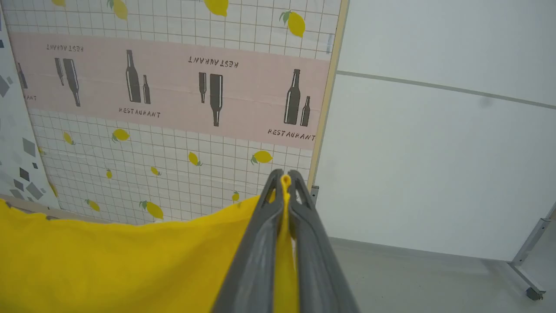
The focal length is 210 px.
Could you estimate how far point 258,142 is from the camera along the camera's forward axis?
80.1 cm

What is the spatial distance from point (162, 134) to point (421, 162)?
108.4 centimetres

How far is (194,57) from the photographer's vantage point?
0.714 meters

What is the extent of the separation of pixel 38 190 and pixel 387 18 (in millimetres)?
1771

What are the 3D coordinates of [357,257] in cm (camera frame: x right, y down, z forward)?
(41.3, 53.3, 113.0)

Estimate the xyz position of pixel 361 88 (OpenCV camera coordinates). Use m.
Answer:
(0.325, -0.269, 0.850)

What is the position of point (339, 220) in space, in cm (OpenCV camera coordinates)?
(30.6, 32.5, 108.8)

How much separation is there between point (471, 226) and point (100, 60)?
1.742 metres

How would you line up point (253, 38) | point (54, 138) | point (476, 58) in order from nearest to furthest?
point (253, 38), point (476, 58), point (54, 138)

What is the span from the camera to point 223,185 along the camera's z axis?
0.887 m

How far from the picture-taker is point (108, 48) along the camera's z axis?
0.734 m

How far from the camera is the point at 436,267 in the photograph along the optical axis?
110.4cm

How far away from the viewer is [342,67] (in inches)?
32.49

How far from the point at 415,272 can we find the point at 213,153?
1141 millimetres

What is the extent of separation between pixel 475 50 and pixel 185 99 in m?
1.071

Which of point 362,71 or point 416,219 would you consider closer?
point 362,71

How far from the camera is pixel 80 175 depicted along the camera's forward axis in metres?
0.963

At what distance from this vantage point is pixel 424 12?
28.86 inches

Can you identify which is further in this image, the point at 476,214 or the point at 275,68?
the point at 476,214

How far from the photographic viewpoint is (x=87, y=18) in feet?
2.306

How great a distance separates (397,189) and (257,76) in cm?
79.3

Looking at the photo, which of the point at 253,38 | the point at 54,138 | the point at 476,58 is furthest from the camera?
the point at 54,138

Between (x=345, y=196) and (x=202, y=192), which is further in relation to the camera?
(x=345, y=196)
